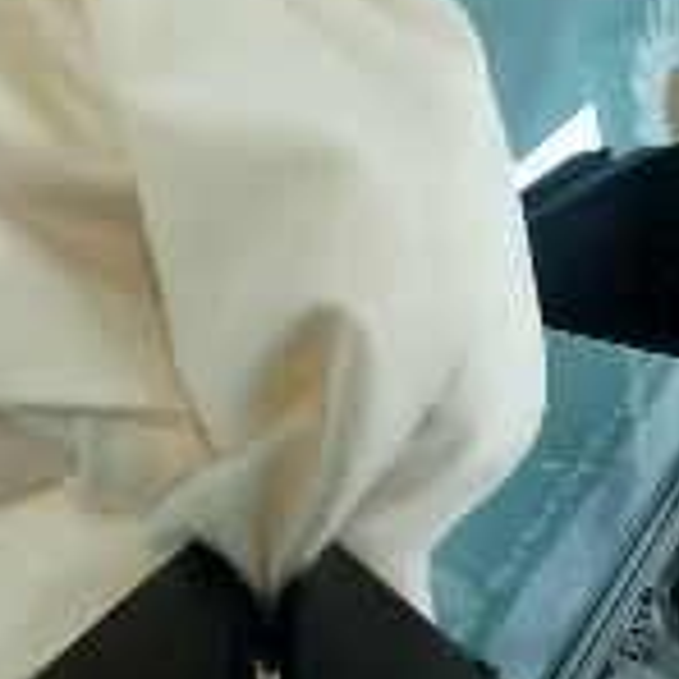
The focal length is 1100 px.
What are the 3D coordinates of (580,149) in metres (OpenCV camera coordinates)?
(0.102, -0.081, 0.477)

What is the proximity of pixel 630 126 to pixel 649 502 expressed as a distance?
0.189m

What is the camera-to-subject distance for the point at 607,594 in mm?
530

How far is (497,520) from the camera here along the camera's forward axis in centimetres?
44.4

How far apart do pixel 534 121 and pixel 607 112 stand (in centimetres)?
6.8

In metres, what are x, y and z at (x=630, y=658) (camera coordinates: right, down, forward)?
(0.140, 0.153, 0.531)

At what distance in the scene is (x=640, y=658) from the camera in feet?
1.743

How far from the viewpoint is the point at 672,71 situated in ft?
1.811

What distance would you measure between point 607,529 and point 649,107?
0.201m

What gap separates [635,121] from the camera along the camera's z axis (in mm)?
520

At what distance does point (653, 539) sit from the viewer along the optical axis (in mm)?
572

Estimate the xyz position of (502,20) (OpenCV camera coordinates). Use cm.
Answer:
(6.0, -11.9, 41.9)

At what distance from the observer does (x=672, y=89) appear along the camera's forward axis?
554 mm

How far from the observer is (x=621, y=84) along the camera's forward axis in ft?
1.656

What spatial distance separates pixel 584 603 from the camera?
51.2 centimetres
